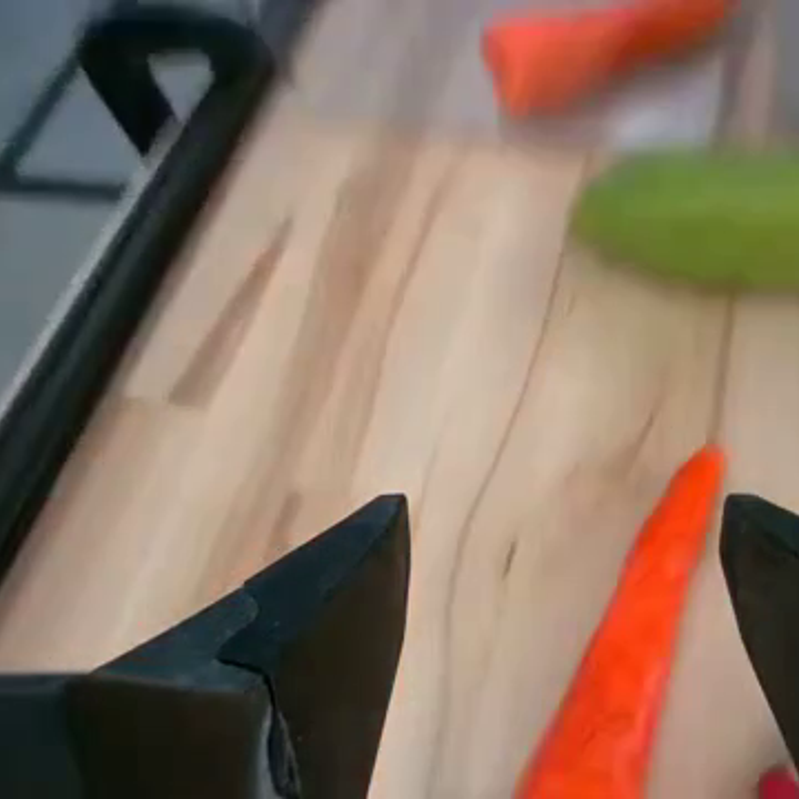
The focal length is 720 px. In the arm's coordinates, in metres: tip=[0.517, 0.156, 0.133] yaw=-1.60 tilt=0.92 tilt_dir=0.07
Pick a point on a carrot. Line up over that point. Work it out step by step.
Carrot: at (638, 633)
Going straight down, the gripper lands at: (587, 676)
Offset right in the picture ≈ 0.015 m
Offset up in the picture ≈ 0.011 m
Picture right, in the arm's axes = (cos(yaw), sin(yaw)) = (cos(-1.60), sin(-1.60)) = (-0.029, -1.000)
Picture up, in the arm's axes = (-sin(yaw), cos(yaw)) = (1.000, -0.029)
Move = offset right * picture right + offset up * picture up = 0.015 * (-0.029, -1.000) + 0.011 * (1.000, -0.029) = (0.011, -0.015) m
New position = tip + move = (0.517, 0.156) + (0.011, -0.015) = (0.528, 0.141) m
Length of the move = sqrt(0.011^2 + (-0.015)^2) = 0.019 m
Already lined up (within 0.02 m)? 0.019 < 0.02, so yes
